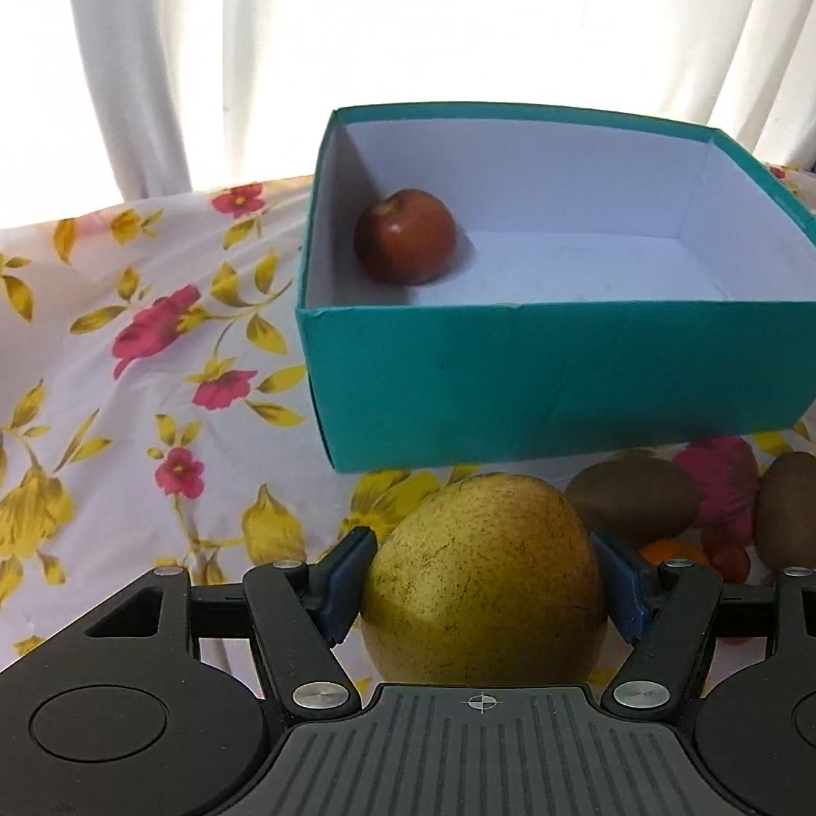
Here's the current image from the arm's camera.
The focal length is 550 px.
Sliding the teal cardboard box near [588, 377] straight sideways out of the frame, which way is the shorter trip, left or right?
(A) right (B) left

(A) right

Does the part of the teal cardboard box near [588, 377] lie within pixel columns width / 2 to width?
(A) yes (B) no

(A) yes

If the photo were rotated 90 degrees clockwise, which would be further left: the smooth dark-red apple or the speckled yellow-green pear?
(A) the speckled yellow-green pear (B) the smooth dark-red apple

(A) the speckled yellow-green pear

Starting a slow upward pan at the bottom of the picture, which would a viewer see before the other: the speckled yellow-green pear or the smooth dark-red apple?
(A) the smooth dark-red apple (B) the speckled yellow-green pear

(B) the speckled yellow-green pear

